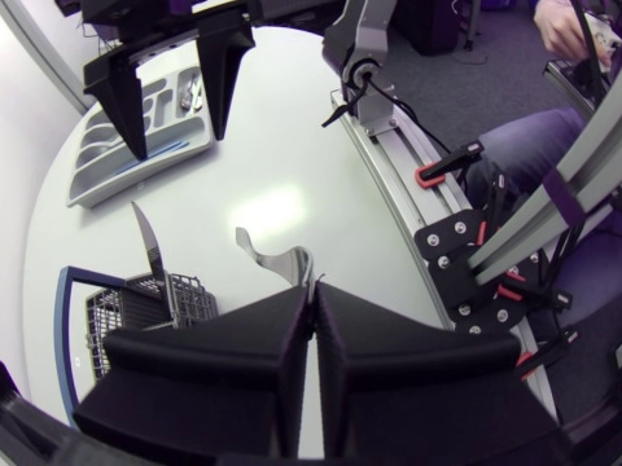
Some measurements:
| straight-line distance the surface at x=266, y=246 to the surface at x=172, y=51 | 72.5cm. |
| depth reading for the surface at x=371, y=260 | 37.8cm. |
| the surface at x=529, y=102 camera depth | 122.9cm. |
